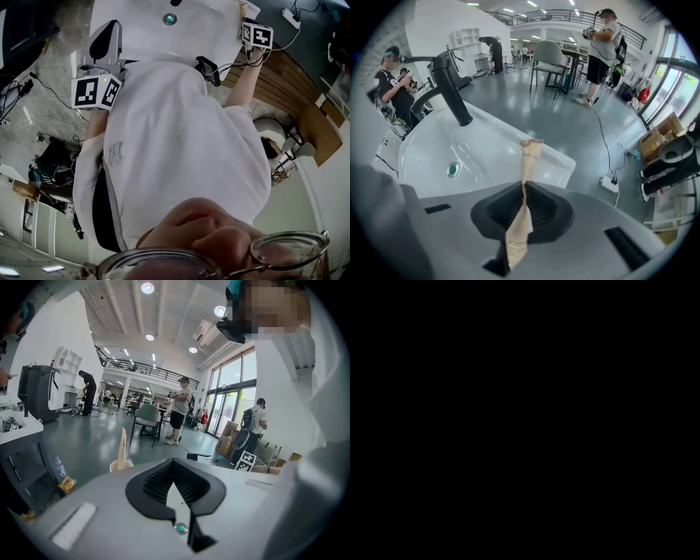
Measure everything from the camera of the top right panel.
Question: Tell me the distance between the camera and the point at x=500, y=80. Answer in cm.
Answer: 179

Question: Find the distance between the point at x=583, y=93 and the point at x=462, y=126. Answer in cm.
Answer: 219

Question: Give the depth of the point at x=548, y=107 relative to the camera. Answer in cm.
Answer: 109

